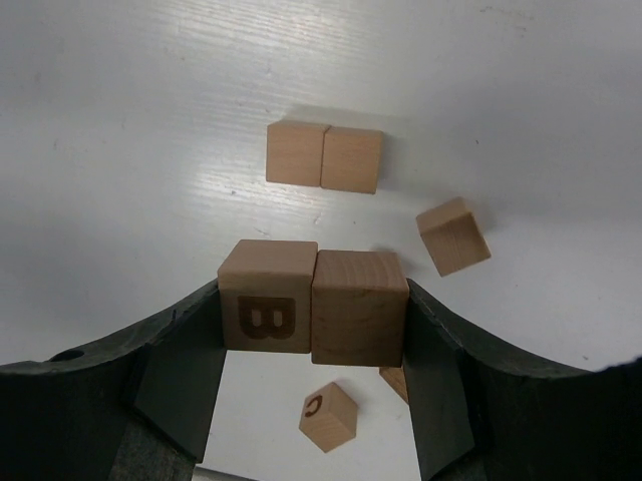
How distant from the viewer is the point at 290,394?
306mm

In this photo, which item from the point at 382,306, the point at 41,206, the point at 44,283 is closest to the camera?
the point at 382,306

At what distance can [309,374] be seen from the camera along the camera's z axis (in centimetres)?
29.6

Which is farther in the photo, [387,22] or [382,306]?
[387,22]

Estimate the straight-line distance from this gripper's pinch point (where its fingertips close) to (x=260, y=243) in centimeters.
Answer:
2.7

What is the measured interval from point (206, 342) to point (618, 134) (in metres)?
0.231

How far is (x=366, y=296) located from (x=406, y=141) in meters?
0.129

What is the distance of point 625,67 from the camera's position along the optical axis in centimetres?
19.8

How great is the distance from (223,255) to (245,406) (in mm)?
134

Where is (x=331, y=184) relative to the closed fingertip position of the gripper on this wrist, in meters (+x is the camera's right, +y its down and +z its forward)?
(0.007, -0.047, 0.061)

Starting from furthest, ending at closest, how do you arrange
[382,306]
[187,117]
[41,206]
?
[41,206]
[187,117]
[382,306]

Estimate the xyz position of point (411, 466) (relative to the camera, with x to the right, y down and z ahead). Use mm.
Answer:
(67, 186, 319)

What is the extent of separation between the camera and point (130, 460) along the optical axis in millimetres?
76

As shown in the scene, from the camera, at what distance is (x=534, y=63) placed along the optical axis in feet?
0.665

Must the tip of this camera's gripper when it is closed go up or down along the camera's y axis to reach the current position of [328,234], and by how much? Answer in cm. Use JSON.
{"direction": "up", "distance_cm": 2.1}

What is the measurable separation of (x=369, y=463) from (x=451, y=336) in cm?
28.6

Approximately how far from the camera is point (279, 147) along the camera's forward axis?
20.5 cm

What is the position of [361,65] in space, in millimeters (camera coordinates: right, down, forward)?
(18, -94, 213)

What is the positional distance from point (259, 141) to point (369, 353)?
152 millimetres

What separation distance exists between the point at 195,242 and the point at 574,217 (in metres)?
0.237

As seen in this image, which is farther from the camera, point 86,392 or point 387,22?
point 387,22

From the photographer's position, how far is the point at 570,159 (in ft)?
0.715

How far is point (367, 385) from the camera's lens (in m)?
0.293

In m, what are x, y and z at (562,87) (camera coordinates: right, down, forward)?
(0.122, -0.079, 0.205)

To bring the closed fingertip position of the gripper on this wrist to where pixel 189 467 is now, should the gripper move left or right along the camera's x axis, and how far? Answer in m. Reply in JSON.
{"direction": "left", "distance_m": 0.032}

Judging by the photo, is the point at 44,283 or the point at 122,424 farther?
the point at 44,283

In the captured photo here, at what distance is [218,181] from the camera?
248 millimetres
